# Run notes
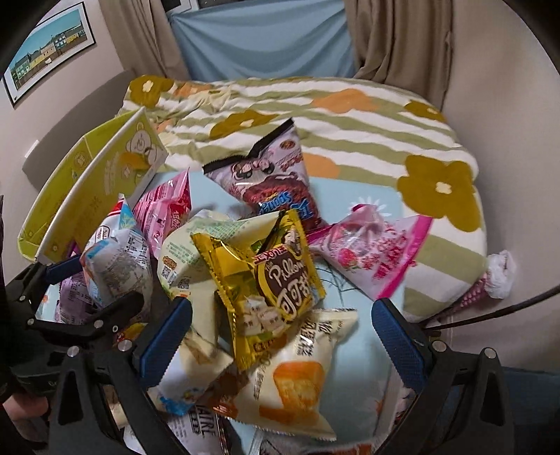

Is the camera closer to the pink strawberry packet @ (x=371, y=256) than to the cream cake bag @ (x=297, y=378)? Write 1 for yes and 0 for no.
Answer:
0
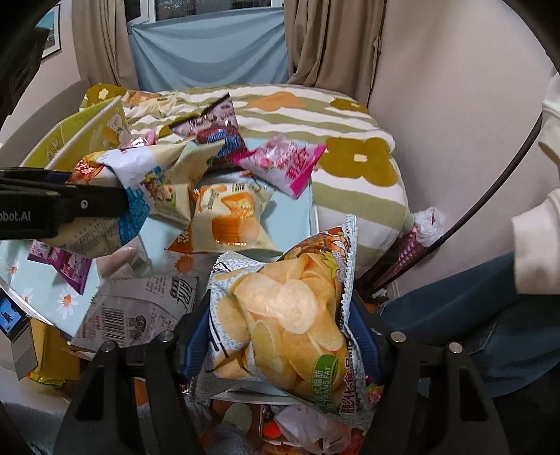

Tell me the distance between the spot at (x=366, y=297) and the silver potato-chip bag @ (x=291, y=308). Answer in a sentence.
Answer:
The distance separating the spot at (x=366, y=297) and the silver potato-chip bag @ (x=291, y=308) is roughly 99.6 centimeters.
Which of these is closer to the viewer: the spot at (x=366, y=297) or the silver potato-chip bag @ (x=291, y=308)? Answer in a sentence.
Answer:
Out of the spot at (x=366, y=297) and the silver potato-chip bag @ (x=291, y=308), closest to the camera is the silver potato-chip bag @ (x=291, y=308).
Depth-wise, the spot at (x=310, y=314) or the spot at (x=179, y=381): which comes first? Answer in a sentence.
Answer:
Of the spot at (x=310, y=314) and the spot at (x=179, y=381), the camera is closer to the spot at (x=179, y=381).
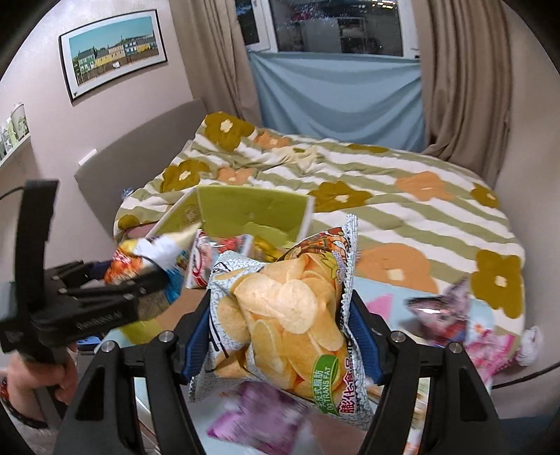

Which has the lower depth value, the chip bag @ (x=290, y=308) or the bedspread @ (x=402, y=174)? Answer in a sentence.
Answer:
The nearer to the camera, of the chip bag @ (x=290, y=308) and the bedspread @ (x=402, y=174), is the chip bag.
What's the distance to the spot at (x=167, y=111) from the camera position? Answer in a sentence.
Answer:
Measured from the camera, the spot at (x=167, y=111) is 111.1 centimeters away.
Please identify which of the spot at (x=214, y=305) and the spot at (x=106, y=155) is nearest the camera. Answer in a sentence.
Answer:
The spot at (x=214, y=305) and the spot at (x=106, y=155) differ in depth, and the closer of them is the spot at (x=214, y=305).
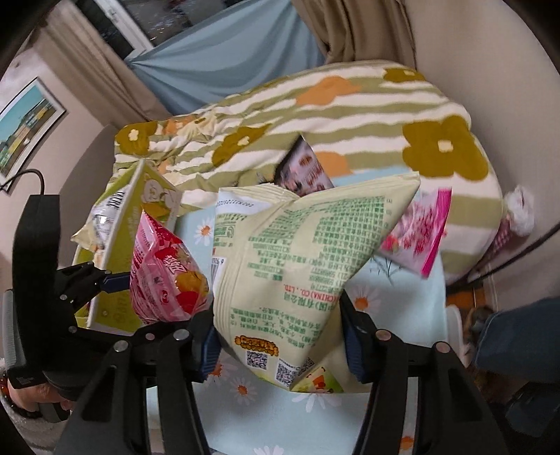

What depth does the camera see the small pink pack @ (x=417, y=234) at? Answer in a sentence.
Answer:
In this image, the depth of the small pink pack @ (x=417, y=234) is roughly 18.6 centimeters.
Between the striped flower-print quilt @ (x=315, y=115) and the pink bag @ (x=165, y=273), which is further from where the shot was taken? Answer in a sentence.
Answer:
From the camera's viewpoint, the farther of the pink bag @ (x=165, y=273) and the striped flower-print quilt @ (x=315, y=115) is the striped flower-print quilt.
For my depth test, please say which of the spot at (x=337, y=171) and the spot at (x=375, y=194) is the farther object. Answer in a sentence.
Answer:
Ranking the spot at (x=337, y=171) and the spot at (x=375, y=194) by depth, the farther comes out as the spot at (x=337, y=171).
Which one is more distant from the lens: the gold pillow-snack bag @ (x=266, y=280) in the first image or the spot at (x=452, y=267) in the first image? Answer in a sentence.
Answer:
As for the gold pillow-snack bag @ (x=266, y=280) in the first image and the spot at (x=452, y=267) in the first image, the farther away is the spot at (x=452, y=267) in the first image.
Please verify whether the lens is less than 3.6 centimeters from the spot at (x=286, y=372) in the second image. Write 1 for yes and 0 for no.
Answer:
0
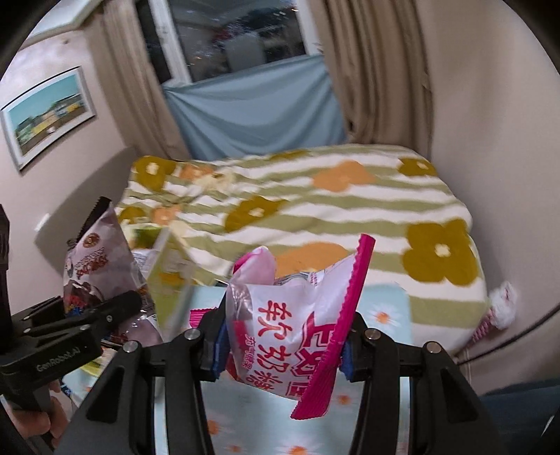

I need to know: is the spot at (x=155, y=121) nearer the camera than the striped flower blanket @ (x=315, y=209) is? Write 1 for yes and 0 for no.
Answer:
0
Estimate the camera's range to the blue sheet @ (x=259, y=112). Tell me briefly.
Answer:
The blue sheet @ (x=259, y=112) is at a depth of 130.6 centimeters.
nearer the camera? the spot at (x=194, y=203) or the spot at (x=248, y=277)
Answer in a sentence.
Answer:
Of the spot at (x=248, y=277) and the spot at (x=194, y=203), the one nearer the lens is the spot at (x=248, y=277).
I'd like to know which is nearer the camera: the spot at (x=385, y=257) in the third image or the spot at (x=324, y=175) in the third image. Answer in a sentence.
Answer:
Looking at the spot at (x=385, y=257) in the third image and the spot at (x=324, y=175) in the third image, what sits nearer the lens is the spot at (x=385, y=257) in the third image.
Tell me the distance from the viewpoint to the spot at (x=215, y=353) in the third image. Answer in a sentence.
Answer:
The depth of the spot at (x=215, y=353) in the third image is 8.3 centimeters.
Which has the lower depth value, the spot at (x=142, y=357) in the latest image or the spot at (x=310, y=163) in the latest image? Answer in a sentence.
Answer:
In the depth comparison of the spot at (x=142, y=357) in the latest image and the spot at (x=310, y=163) in the latest image, the closer one is the spot at (x=142, y=357) in the latest image.
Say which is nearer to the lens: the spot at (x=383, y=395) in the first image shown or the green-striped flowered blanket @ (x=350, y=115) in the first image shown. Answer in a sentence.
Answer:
In the depth comparison of the spot at (x=383, y=395) in the first image shown and the green-striped flowered blanket @ (x=350, y=115) in the first image shown, the closer one is the spot at (x=383, y=395) in the first image shown.
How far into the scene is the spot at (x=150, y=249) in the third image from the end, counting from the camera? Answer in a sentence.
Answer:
Measured from the camera, the spot at (x=150, y=249) in the third image from the end is 17.6 centimeters away.
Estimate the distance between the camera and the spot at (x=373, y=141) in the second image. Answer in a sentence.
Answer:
The estimated depth of the spot at (x=373, y=141) in the second image from the camera is 67.2 centimeters.
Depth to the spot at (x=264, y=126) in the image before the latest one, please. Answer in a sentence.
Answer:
The depth at the spot at (x=264, y=126) in the image before the latest one is 76.1 centimeters.
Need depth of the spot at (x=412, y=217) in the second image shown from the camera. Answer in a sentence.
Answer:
The camera sees the spot at (x=412, y=217) in the second image shown at a depth of 62.0 centimeters.
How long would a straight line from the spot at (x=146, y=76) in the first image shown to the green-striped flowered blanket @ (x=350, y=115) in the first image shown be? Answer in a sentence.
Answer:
In the real scene, the spot at (x=146, y=76) in the first image shown and the green-striped flowered blanket @ (x=350, y=115) in the first image shown are separated by 117.5 centimeters, point to point.
